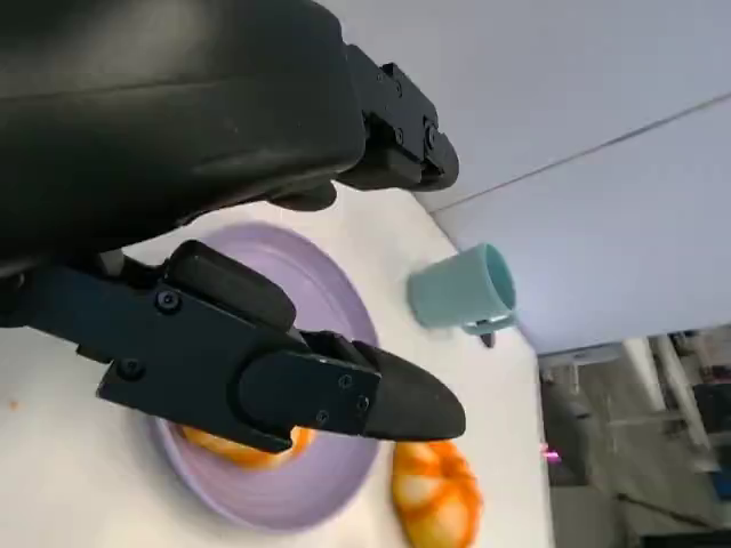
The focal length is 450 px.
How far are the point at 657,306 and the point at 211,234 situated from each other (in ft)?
2.104

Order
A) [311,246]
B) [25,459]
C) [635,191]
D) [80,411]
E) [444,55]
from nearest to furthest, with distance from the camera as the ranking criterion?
[25,459] < [80,411] < [311,246] < [444,55] < [635,191]

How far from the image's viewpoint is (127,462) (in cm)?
22.4

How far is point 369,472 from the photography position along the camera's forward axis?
12.79 inches

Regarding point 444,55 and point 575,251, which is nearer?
point 444,55

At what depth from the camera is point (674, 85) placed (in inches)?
16.34

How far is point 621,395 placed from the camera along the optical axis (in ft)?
13.844

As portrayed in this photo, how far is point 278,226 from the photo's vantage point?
32.9cm

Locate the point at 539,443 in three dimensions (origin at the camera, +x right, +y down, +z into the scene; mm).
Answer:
(259, 260, 689)

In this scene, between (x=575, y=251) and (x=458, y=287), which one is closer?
(x=458, y=287)

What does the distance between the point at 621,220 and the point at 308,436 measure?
460 mm

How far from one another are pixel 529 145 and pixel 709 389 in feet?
15.818

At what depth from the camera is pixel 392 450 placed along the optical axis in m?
0.397

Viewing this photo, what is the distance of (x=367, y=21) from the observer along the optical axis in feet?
1.435

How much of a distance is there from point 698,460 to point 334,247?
17.186 ft

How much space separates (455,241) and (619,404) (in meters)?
4.384

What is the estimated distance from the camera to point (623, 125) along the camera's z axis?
1.496ft

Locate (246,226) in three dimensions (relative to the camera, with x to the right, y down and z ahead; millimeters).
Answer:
(-86, -34, 308)

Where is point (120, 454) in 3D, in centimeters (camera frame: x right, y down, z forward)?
(-12.5, 9.0, 22.2)

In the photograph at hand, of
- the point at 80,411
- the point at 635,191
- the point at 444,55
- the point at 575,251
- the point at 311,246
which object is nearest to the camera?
the point at 80,411

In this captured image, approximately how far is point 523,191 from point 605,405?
422.2cm

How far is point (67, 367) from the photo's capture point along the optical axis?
21.7cm
